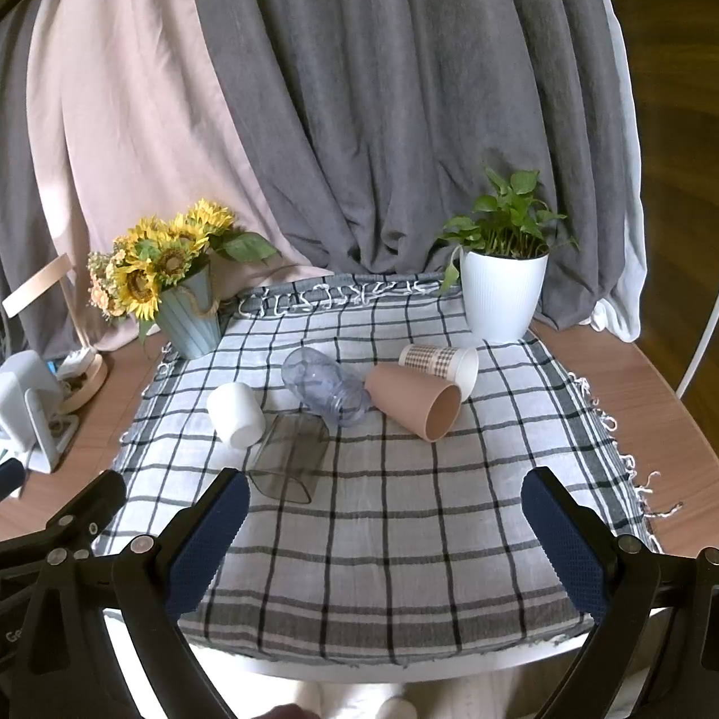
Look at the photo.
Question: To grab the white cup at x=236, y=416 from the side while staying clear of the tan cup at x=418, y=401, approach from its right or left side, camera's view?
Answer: left

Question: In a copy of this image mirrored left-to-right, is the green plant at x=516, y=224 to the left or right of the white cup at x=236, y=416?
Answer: left

